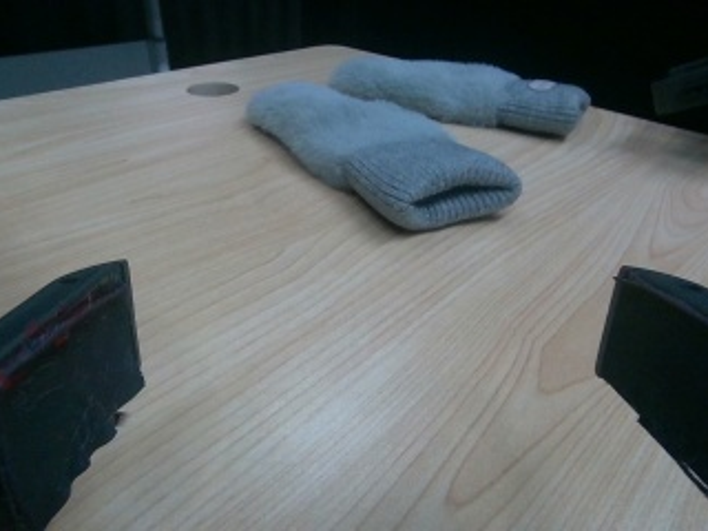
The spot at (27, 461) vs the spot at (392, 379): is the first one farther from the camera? nope
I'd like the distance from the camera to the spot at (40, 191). 10.7 inches
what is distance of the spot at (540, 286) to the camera 8.9 inches
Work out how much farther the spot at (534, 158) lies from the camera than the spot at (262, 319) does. 6.5 inches
